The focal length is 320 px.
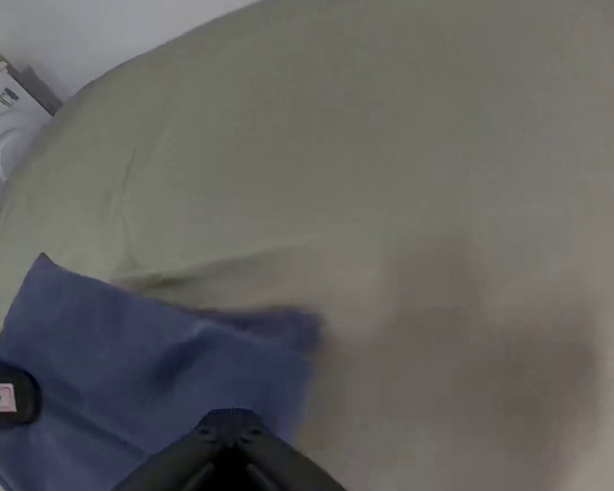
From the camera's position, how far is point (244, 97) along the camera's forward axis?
1.124 feet

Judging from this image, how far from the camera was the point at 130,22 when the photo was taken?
0.802 m

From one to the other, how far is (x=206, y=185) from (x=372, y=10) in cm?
38.7

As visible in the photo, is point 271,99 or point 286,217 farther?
point 271,99

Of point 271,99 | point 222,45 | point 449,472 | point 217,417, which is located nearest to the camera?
point 217,417

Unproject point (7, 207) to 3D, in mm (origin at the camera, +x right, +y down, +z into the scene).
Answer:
(-676, -106, 511)

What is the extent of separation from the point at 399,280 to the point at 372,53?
27.3 cm

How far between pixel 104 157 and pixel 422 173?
0.429 m

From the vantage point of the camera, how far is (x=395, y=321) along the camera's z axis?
0.161 meters

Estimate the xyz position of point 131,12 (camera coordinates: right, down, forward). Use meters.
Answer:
(-0.519, -0.795, 0.769)

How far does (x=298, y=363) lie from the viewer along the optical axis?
0.159m

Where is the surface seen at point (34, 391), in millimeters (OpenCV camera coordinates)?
(-178, 97, 143)

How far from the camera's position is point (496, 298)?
151mm

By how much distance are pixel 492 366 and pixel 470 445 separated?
0.038 meters

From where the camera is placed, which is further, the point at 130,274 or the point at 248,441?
the point at 130,274

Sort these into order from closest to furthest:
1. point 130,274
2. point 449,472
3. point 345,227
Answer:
point 449,472
point 345,227
point 130,274

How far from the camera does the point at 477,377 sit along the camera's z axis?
0.134m

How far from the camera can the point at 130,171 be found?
338mm

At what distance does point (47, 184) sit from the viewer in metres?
0.459

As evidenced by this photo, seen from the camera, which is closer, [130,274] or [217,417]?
[217,417]

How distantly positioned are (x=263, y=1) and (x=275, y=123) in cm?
66.5

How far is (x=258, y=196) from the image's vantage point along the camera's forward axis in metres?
0.240

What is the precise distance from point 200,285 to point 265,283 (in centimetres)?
4.9
